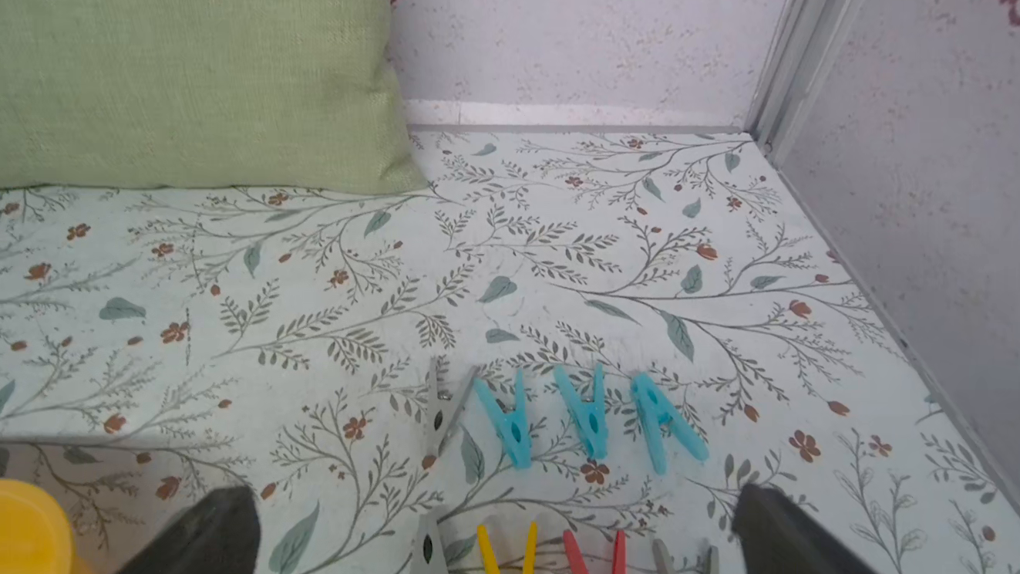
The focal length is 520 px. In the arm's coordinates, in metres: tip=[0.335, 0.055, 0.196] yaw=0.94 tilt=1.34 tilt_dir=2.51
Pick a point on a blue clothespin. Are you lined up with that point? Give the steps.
Blue clothespin: at (657, 413)
Spot straight below the gripper: below the image
Offset right in the image ≈ 0.096 m
Offset up in the image ≈ 0.128 m
Image right, in the arm's axes = (cos(yaw), sin(yaw)) = (cos(0.94), sin(0.94)) = (0.590, 0.808)
Image up, in the arm's axes = (-sin(yaw), cos(yaw)) = (-0.808, 0.590)
Move = offset right · image right + offset up · image up = 0.096 · (0.590, 0.808) + 0.128 · (-0.808, 0.590) = (-0.047, 0.153) m
New position = tip + move = (0.335, 0.055) + (-0.047, 0.153) = (0.288, 0.208) m
Length of the move = √((-0.047)² + 0.153²) = 0.160 m
Lined up (within 0.02 m)? 0.160 ≥ 0.02, so no
